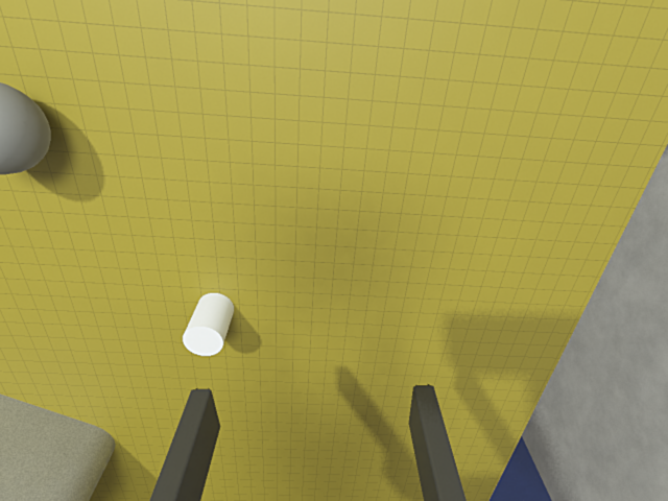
side offset from the fingertips to the cap (mm) = left 53
the surface at (x=453, y=326) from gripper fingertips (mm) = 125
the surface at (x=598, y=228) fingertip range (mm) = 165
L/R of the surface at (x=216, y=100) w.r.t. gripper = left
